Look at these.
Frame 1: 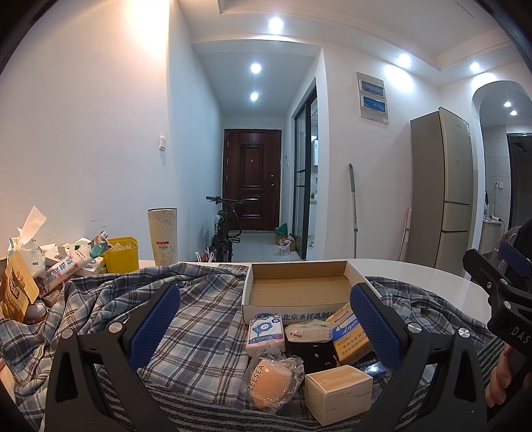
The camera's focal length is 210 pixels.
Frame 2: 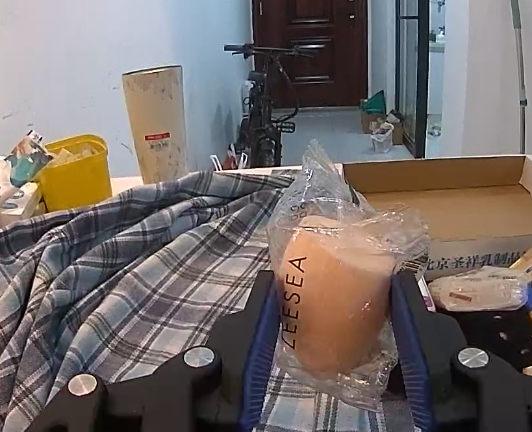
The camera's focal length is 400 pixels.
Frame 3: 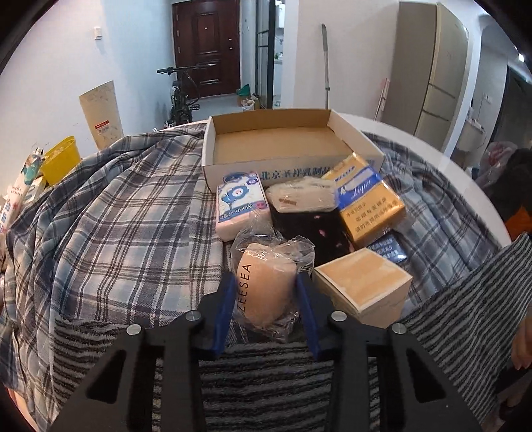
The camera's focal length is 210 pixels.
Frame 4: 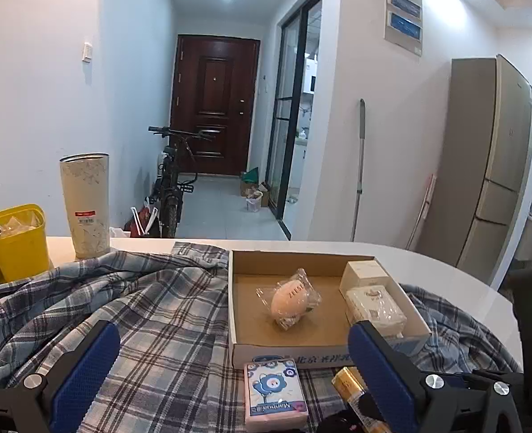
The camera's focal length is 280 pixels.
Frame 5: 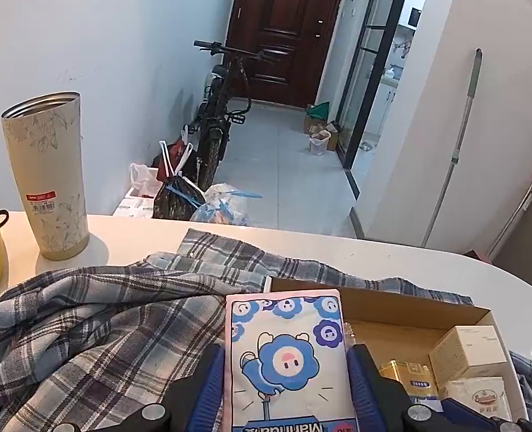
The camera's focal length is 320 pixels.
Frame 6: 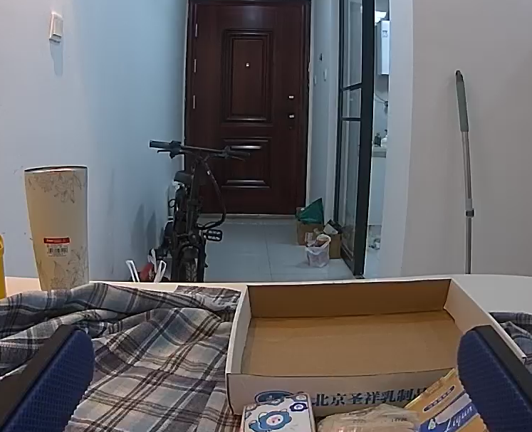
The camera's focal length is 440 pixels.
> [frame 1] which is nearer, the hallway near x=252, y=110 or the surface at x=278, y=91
The surface at x=278, y=91
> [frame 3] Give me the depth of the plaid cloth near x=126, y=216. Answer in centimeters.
Approx. 21 centimetres
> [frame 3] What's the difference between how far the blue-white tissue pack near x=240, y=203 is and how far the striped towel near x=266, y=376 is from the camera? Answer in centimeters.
Approx. 10 centimetres
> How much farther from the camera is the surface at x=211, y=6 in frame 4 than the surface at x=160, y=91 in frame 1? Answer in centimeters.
174 centimetres
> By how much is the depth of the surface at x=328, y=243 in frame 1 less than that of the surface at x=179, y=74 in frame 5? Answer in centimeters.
36 centimetres
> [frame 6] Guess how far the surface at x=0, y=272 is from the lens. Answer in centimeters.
Approx. 44 centimetres
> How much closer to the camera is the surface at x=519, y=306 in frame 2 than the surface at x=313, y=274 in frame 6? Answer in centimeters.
259 centimetres
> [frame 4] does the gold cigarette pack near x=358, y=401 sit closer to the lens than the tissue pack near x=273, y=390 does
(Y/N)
Y
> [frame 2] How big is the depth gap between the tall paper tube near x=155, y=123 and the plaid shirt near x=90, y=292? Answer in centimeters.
Approx. 18 centimetres
